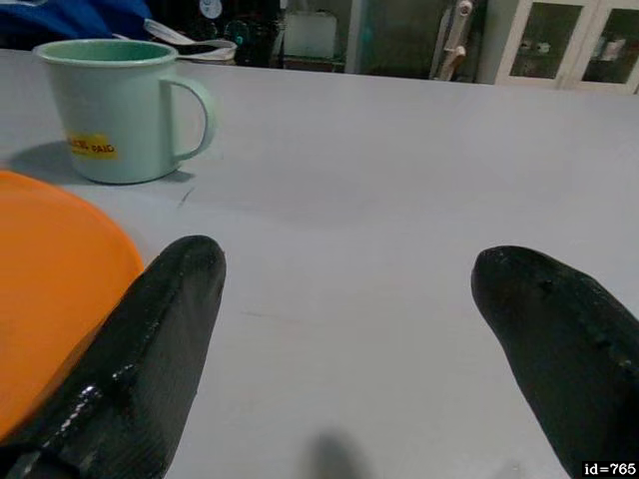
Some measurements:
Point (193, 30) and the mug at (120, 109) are 76.5 centimetres apart.
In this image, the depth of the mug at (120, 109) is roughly 24.6 centimetres.
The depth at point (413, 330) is 18.0 centimetres.
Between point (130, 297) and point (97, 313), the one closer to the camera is point (130, 297).
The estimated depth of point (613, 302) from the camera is 7.0 centimetres.
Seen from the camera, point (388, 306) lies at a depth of 19.2 centimetres.
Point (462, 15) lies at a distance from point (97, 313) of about 89.5 centimetres.
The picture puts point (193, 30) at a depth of 89.0 centimetres.
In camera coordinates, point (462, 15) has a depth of 81.5 centimetres.
